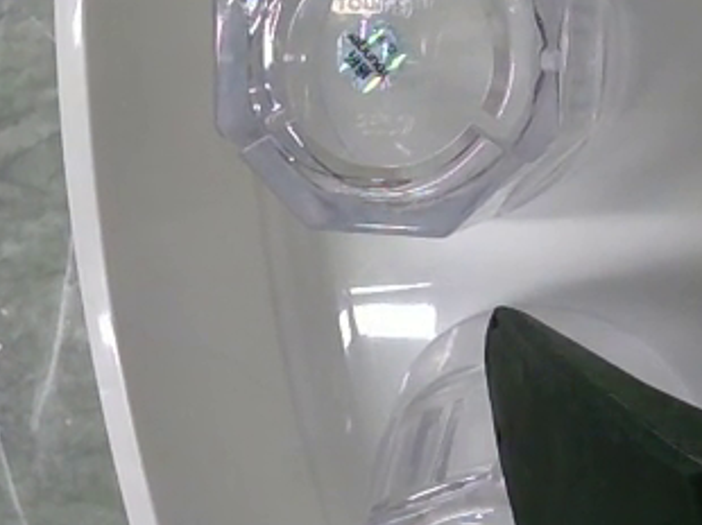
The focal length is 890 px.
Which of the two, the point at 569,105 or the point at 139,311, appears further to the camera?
the point at 139,311

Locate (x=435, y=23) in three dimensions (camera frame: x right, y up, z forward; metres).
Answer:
(0.015, 0.041, 0.154)

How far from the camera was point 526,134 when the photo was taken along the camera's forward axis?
155 mm

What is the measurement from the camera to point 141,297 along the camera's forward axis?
0.20 meters

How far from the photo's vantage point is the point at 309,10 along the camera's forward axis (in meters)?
0.16

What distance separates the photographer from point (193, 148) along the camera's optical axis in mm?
220

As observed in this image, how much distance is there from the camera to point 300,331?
0.26m

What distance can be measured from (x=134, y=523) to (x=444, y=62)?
126 millimetres

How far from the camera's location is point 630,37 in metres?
0.22

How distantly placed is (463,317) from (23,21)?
0.17m

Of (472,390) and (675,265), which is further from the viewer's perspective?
(675,265)

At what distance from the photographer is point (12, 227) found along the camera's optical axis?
0.29 metres

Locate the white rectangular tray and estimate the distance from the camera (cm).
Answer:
(200,424), 21.9 cm

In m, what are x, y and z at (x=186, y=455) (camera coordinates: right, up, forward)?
(-0.040, -0.046, 0.213)

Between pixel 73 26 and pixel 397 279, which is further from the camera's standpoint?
pixel 397 279

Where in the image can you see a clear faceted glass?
(392, 48)

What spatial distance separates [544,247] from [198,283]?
0.09 m

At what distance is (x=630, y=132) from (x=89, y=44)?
13.5 centimetres

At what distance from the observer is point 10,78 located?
0.28 metres
